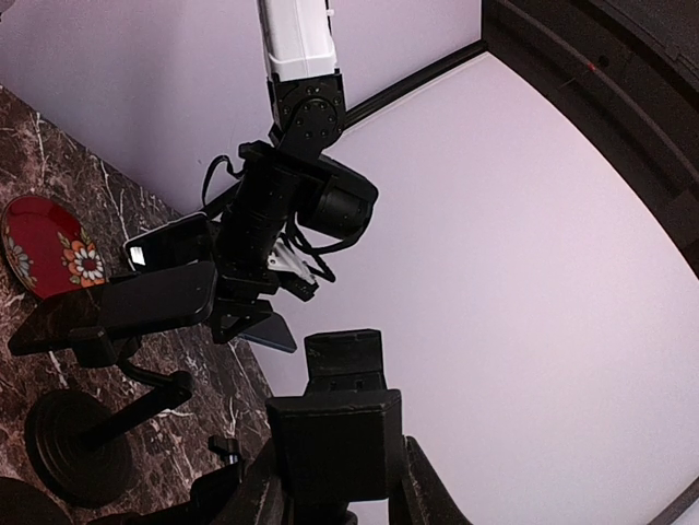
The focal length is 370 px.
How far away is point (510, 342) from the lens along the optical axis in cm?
67.7

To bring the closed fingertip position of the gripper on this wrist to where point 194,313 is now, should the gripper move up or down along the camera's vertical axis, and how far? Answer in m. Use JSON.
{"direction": "up", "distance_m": 0.026}

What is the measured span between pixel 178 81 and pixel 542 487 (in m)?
1.044

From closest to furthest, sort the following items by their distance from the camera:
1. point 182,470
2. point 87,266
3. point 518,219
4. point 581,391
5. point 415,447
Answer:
point 415,447 → point 182,470 → point 87,266 → point 581,391 → point 518,219

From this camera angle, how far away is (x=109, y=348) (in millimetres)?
174

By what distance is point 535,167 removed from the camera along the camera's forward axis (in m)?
0.766

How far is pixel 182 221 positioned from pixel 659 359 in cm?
95.4

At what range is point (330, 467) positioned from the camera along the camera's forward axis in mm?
66

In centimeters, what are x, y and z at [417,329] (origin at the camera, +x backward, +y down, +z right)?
(-73.3, 13.3, 15.7)

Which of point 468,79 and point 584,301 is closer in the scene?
point 584,301

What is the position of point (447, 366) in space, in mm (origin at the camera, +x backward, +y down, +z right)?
(-696, 203, 212)

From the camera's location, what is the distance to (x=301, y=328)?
0.792 meters

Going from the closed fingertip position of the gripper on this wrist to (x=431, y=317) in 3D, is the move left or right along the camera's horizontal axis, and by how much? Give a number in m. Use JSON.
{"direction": "right", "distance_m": 0.186}

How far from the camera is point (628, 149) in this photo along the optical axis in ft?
7.410

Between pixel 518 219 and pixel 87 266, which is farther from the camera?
pixel 518 219

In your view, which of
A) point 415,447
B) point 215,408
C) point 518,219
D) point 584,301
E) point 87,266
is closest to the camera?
point 415,447

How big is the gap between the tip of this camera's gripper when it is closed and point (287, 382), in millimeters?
702

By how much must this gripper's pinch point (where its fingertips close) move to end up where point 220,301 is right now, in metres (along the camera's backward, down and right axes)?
(-0.243, -0.017, -0.112)

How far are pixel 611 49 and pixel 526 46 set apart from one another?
0.838m

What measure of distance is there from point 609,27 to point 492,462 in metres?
3.091

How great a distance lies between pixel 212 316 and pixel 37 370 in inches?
7.23

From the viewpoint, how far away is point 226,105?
2.329ft

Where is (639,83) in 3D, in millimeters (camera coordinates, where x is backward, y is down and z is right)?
(-2011, -1390, 2326)

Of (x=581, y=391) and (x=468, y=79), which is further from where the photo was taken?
(x=468, y=79)

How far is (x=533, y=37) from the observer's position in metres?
2.556

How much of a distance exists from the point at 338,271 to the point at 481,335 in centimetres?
33.1

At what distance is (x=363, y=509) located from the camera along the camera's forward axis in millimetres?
638
